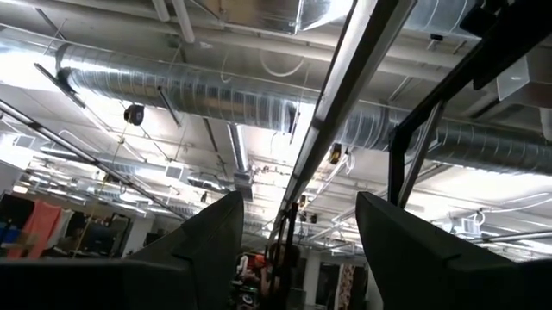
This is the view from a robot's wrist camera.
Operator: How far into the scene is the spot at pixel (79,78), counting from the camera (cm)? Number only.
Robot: 269.2
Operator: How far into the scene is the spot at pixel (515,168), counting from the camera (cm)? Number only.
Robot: 277.4
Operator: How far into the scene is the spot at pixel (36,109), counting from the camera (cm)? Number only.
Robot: 415.3
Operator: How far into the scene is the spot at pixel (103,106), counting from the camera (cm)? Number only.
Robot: 375.2
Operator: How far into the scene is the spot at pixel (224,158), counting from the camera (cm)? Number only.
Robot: 510.9
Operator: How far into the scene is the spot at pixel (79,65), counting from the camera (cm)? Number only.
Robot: 261.7
